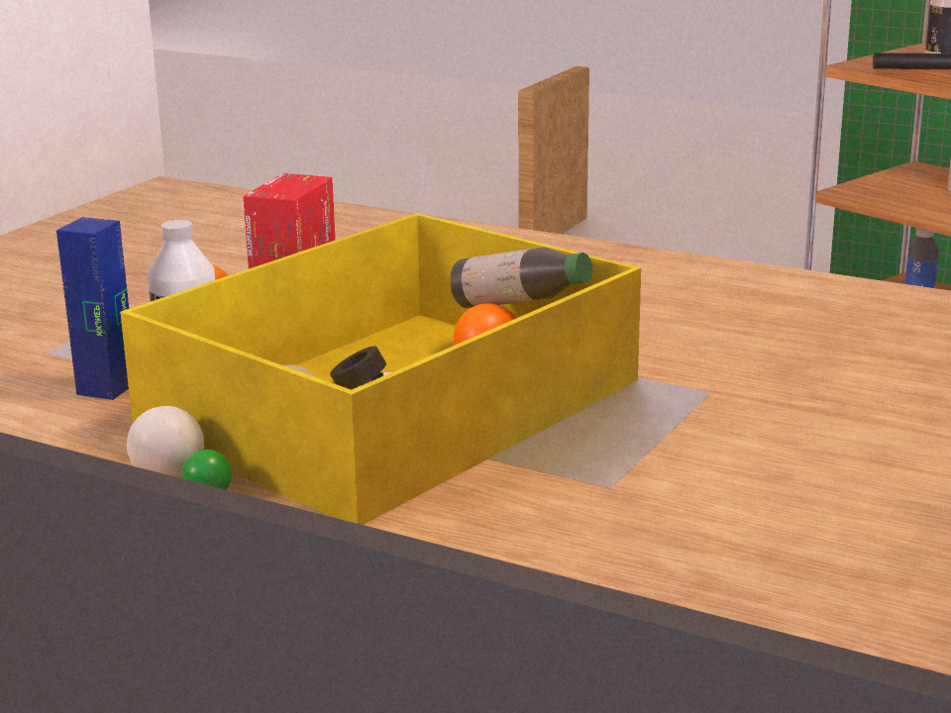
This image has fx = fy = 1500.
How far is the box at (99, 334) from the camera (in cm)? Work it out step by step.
True span ≈ 17.9 cm
Opposite edges: (87, 218), (107, 398)
Span in pixels = √((107 − 87)² + (398 − 218)²) = 181 px
Distance = focal length × true span / span in pixels = 1500 × 17.9 / 181 = 148.3 cm
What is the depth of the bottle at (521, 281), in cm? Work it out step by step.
True span ≈ 5.0 cm
Opposite edges: (518, 251), (524, 301)
Span in pixels = √((524 − 518)² + (301 − 251)²) = 50 px
Distance = focal length × true span / span in pixels = 1500 × 5.0 / 50 = 150.0 cm
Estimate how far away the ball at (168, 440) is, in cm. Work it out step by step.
True span ≈ 6.5 cm
Opposite edges: (129, 430), (203, 449)
Span in pixels = √((203 − 129)² + (449 − 430)²) = 76 px
Distance = focal length × true span / span in pixels = 1500 × 6.5 / 76 = 128.3 cm
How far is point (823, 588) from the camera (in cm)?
114.4
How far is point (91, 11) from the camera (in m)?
2.086
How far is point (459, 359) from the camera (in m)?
1.291
